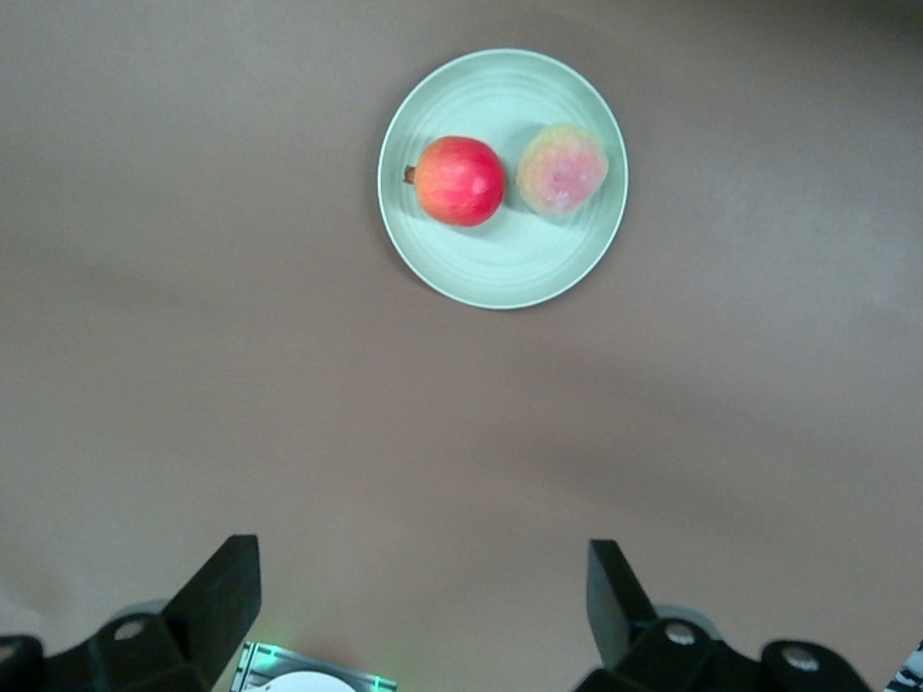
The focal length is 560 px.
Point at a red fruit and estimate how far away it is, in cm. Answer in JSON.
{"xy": [462, 179], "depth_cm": 44.6}
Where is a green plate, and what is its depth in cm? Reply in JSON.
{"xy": [498, 276], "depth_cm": 54.3}
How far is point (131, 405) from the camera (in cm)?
59.0
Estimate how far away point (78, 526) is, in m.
0.630
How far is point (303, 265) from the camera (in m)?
0.549
